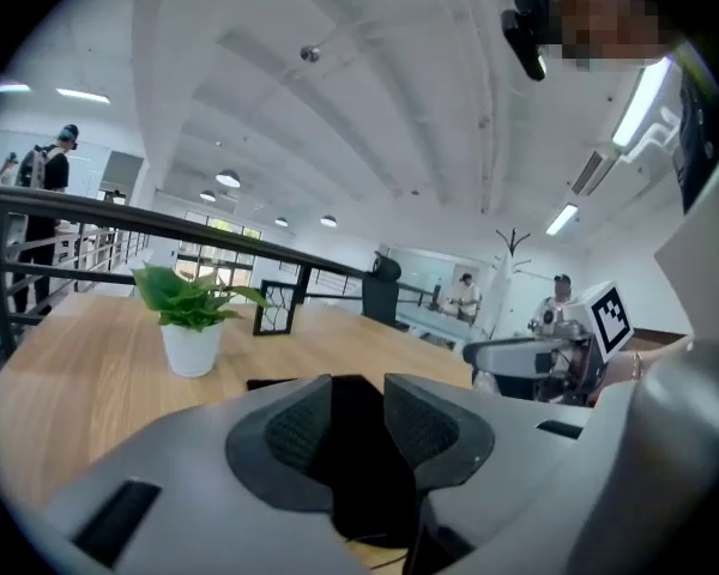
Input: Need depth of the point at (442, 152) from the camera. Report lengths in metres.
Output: 2.775 metres
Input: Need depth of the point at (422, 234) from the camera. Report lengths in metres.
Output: 4.803 metres
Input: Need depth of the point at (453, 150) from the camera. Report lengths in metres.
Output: 2.610 metres
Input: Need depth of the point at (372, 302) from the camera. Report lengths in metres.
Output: 1.104 metres
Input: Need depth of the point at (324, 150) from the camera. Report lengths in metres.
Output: 3.544 metres
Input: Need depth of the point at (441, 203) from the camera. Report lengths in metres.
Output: 4.459 metres
